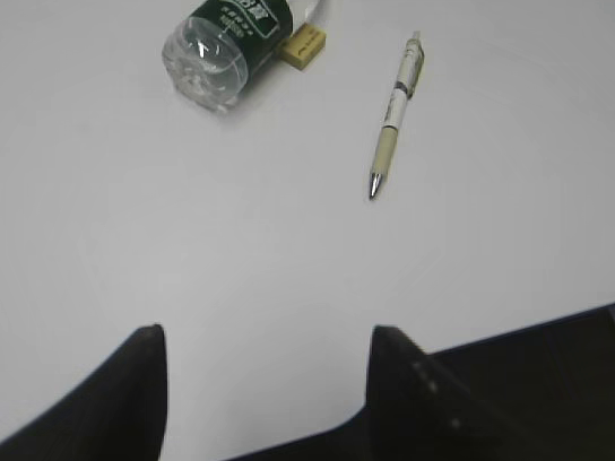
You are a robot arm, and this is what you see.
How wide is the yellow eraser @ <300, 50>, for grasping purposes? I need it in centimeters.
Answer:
About 2.1 cm
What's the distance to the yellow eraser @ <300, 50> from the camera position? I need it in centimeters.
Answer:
About 40.7 cm
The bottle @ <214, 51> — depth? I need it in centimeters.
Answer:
About 36.0 cm
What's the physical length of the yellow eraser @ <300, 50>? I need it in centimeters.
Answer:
About 3.5 cm
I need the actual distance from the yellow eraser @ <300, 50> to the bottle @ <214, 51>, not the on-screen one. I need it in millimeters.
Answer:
About 78 mm
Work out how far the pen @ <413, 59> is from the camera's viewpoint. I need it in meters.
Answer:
About 0.406 m
